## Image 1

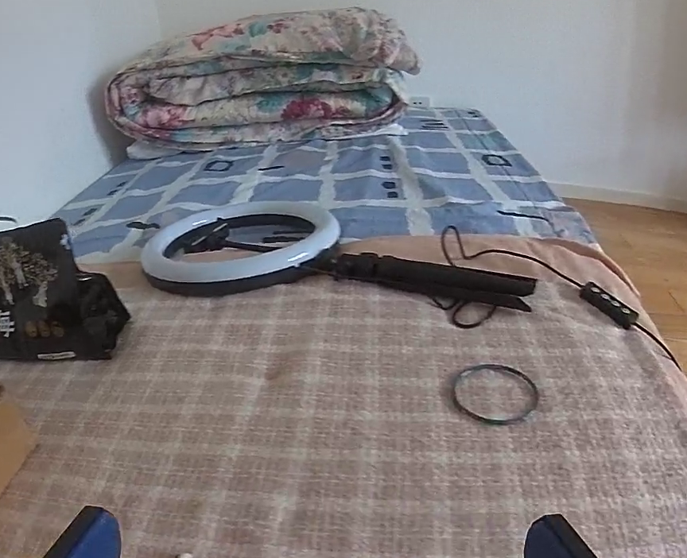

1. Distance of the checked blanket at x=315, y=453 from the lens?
About 32.4cm.
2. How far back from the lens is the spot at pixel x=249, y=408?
Looks like 36.8cm.
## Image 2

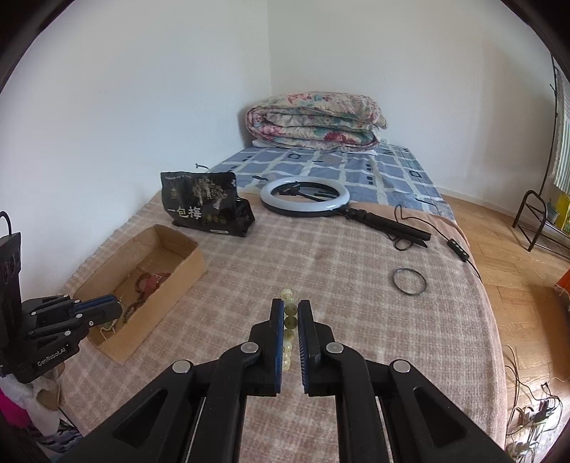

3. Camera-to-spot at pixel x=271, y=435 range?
Roughly 18.6cm from the viewpoint.
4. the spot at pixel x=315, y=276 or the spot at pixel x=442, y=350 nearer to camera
That's the spot at pixel x=442, y=350.
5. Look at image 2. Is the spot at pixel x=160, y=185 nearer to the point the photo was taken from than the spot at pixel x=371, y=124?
Yes.
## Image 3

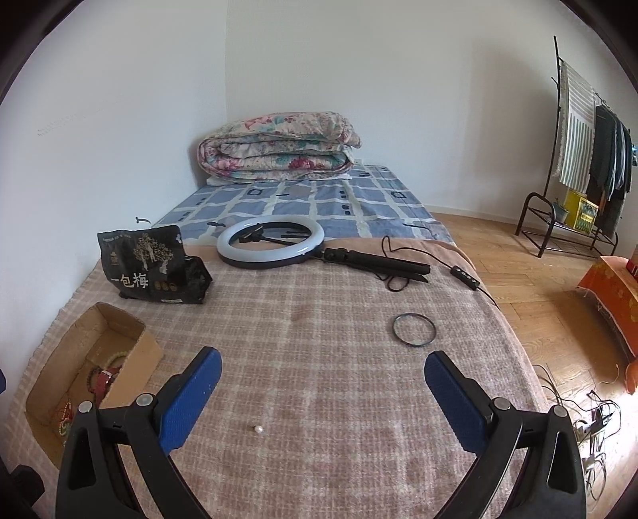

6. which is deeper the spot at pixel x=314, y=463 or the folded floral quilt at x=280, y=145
The folded floral quilt at x=280, y=145.
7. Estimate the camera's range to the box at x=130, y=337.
30.7cm, roughly.
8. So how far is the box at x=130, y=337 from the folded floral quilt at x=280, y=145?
~96.3cm
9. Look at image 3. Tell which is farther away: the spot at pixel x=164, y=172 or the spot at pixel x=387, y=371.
That's the spot at pixel x=164, y=172.
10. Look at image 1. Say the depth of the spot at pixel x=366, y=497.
29.0cm from the camera.
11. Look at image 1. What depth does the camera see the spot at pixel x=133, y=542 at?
It's roughly 26.0cm from the lens.
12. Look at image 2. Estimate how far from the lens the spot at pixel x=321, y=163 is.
91.0cm from the camera.
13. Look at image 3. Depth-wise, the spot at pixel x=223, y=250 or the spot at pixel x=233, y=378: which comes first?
The spot at pixel x=233, y=378 is nearer the lens.
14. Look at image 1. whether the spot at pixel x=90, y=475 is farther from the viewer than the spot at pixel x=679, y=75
No.
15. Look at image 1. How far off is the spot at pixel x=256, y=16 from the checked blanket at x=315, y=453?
About 111.1cm.
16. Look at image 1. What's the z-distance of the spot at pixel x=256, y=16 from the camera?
I'd estimate 108.6cm.
